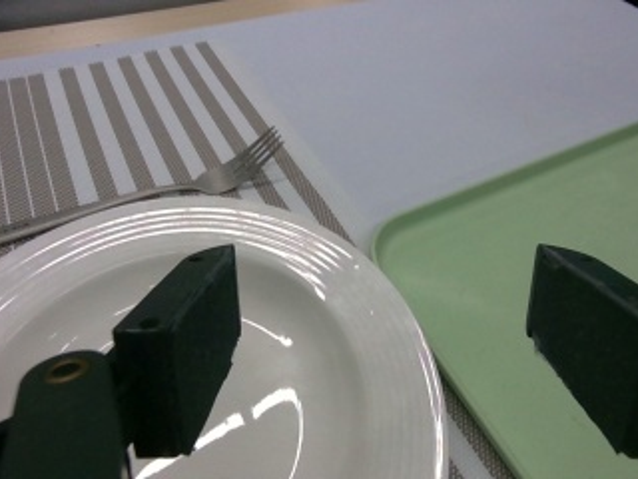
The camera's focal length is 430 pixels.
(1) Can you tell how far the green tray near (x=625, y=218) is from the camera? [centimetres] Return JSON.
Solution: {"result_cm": 28.0}
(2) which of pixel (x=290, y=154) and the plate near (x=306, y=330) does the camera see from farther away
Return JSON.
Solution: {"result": "pixel (x=290, y=154)"}
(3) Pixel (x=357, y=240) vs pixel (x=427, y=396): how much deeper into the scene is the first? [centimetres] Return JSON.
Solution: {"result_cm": 9.0}
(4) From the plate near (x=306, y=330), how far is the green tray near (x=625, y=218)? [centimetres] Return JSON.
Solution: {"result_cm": 23.4}
